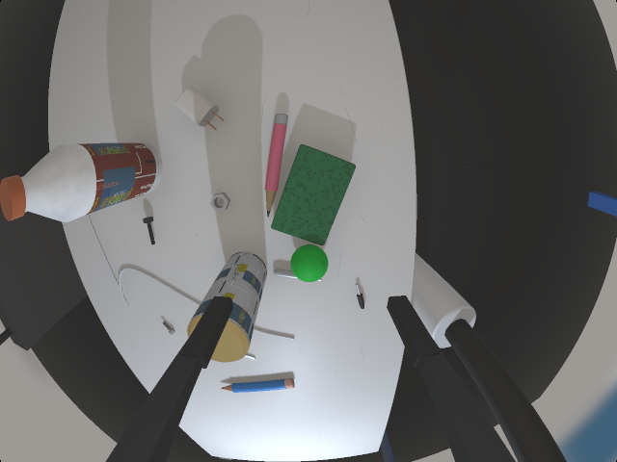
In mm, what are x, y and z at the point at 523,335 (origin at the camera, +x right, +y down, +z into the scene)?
(2115, 1027, 1506)

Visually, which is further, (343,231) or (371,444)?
(371,444)

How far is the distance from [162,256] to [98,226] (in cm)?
12.8

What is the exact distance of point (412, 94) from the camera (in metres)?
0.918

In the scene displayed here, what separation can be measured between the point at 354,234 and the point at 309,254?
2.58 inches

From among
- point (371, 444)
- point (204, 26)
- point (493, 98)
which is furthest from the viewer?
point (493, 98)

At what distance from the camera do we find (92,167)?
133 millimetres

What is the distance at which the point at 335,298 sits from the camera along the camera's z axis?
31.0cm

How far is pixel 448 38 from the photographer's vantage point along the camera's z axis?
0.809 meters

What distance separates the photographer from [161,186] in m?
0.256

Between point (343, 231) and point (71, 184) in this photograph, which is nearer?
point (71, 184)

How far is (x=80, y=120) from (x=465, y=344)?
25.97 inches

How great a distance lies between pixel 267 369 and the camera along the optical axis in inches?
13.83

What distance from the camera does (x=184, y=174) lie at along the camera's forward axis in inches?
9.97

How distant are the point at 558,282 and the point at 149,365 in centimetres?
289.9

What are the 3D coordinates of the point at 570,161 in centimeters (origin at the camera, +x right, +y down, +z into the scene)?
(206.3, -55.1, 100.2)

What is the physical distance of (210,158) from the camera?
249 mm
